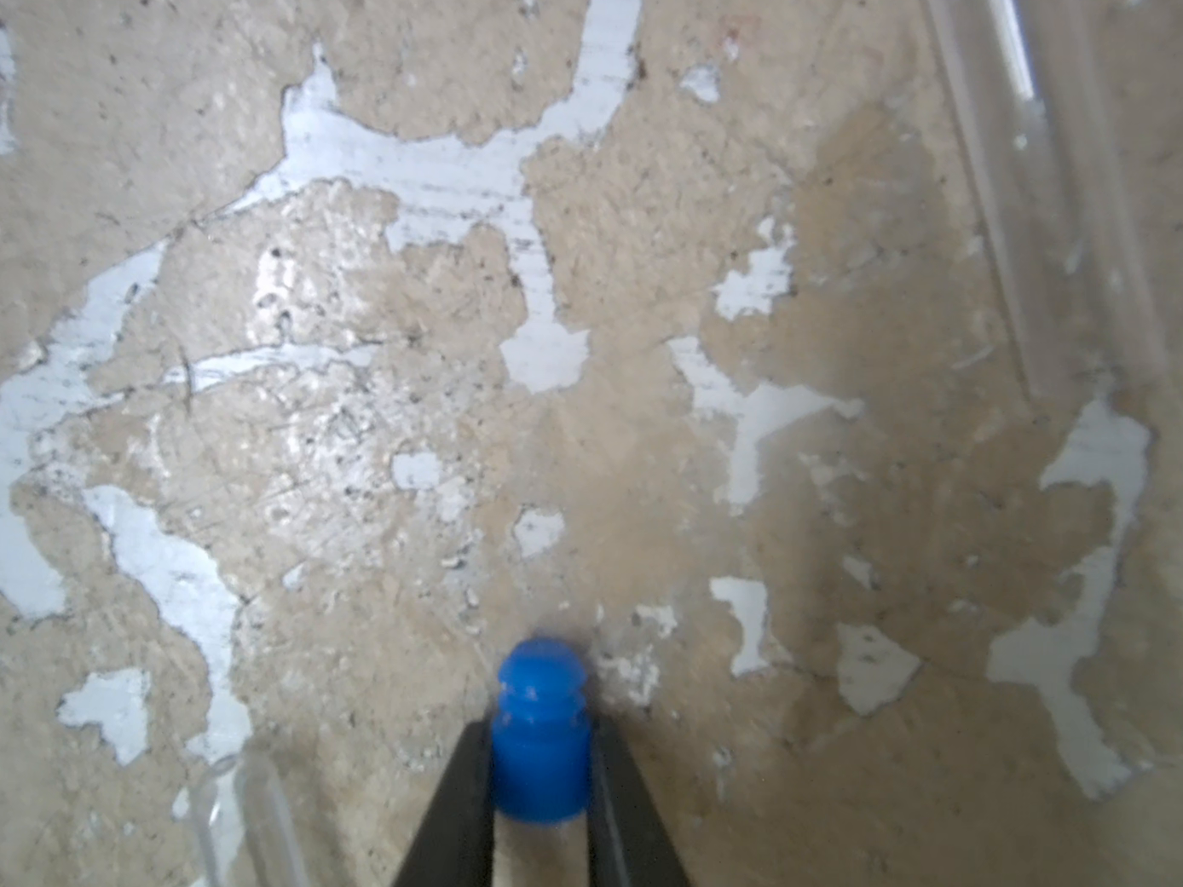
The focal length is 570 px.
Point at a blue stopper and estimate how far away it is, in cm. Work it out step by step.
Pixel: (541, 722)
Edges: (492, 730), (590, 730)
Span in pixels = 590 - 492 = 98 px
Real span: about 1.5 cm
Distance from the camera = focal length * real span / span in pixels = 570 * 1.5 / 98 = 8.7 cm
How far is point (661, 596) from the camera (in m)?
0.095
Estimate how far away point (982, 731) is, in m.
0.097
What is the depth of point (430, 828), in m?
0.070
